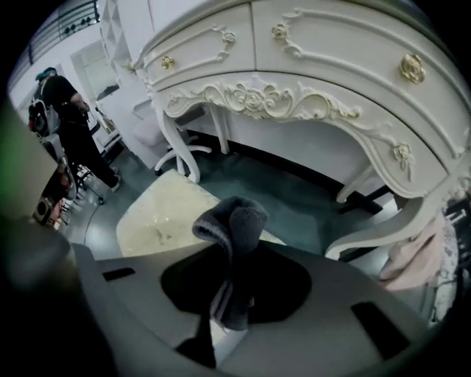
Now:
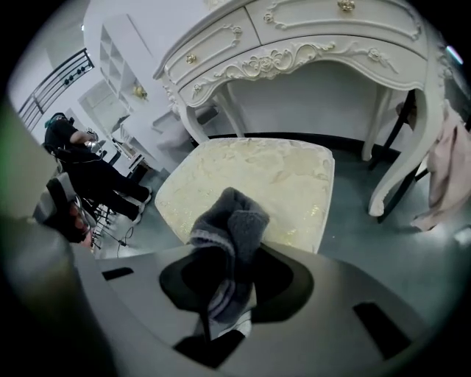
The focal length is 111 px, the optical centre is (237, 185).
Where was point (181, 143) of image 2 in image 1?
[156, 143]
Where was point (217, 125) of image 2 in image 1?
[203, 123]
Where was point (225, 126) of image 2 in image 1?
[211, 126]
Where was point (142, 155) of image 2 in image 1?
[120, 135]
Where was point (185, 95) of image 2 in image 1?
[162, 99]
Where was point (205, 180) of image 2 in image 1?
[154, 243]
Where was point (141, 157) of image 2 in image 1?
[119, 137]
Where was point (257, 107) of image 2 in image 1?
[247, 119]
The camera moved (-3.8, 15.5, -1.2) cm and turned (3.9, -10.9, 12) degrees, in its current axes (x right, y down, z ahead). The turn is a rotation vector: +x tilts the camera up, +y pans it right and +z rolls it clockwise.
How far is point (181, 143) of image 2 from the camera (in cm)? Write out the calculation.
Same point in image 1: (156, 143)
Lens distortion: too large to triangulate
Estimated depth ~ 62.0 cm
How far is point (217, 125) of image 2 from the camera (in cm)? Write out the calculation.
Same point in image 1: (203, 123)
Lens distortion: too large to triangulate
Estimated depth ~ 101.7 cm
